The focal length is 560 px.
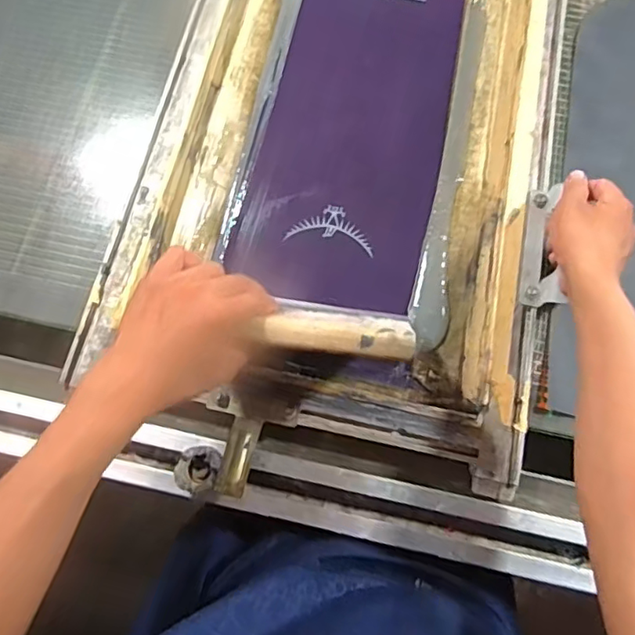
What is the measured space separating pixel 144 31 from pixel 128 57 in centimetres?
4.3

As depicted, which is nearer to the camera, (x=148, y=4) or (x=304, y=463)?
(x=304, y=463)

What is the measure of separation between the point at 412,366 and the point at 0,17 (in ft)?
2.107

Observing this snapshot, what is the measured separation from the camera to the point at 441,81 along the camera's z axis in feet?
1.987

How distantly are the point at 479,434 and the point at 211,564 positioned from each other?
25.4cm

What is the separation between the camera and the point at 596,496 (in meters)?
0.371

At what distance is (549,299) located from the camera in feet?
1.699

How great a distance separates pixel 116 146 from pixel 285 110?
0.631 ft

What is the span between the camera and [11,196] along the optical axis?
2.017 ft

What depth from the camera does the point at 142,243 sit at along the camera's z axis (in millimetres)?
572

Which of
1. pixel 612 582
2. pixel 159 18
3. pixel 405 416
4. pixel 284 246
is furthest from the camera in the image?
pixel 159 18

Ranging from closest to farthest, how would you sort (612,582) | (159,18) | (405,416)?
1. (612,582)
2. (405,416)
3. (159,18)

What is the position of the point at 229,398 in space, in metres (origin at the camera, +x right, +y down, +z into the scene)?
(-0.078, 0.070, 0.530)

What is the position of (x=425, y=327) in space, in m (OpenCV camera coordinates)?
(0.107, 0.007, 0.559)

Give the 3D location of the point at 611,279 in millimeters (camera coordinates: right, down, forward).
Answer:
(227, -30, 426)

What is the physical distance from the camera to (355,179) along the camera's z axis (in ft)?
1.954

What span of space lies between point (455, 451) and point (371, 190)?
27.1 cm

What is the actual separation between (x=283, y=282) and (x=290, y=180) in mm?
115

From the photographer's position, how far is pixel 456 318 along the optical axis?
0.561 meters

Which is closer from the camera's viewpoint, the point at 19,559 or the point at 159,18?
the point at 19,559

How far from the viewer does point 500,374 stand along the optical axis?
0.526 m

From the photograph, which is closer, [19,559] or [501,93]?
[19,559]

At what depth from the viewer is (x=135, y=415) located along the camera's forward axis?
0.393 m
